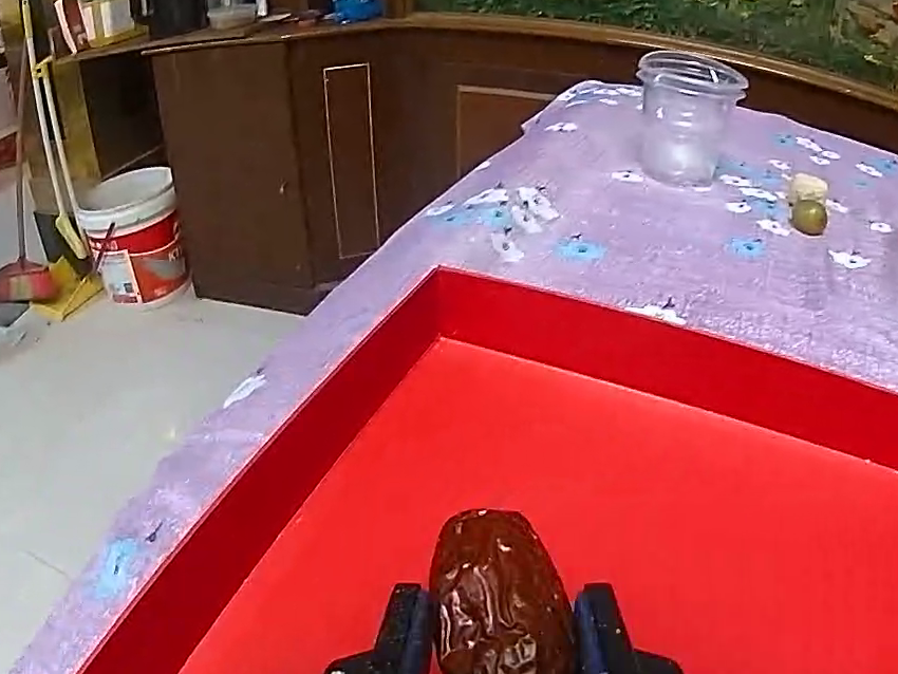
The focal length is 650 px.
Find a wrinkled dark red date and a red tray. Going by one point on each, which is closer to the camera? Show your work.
Wrinkled dark red date: pixel (503, 611), depth ≈ 10.9 cm
Red tray: pixel (808, 535), depth ≈ 20.2 cm
Depths: 10.9 < 20.2
Closer: wrinkled dark red date
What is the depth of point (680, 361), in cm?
23.7
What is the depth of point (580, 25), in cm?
110.2
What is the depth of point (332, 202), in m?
1.417
